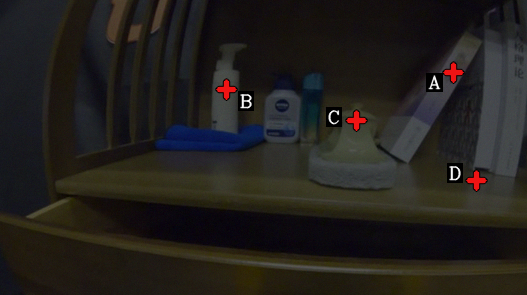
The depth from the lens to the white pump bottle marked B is 48.3 cm.
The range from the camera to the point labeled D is 26.4 cm.
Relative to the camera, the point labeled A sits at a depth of 33.0 cm.
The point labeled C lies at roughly 24.2 cm from the camera.
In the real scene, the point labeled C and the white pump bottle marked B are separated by 29.0 cm, point to point.
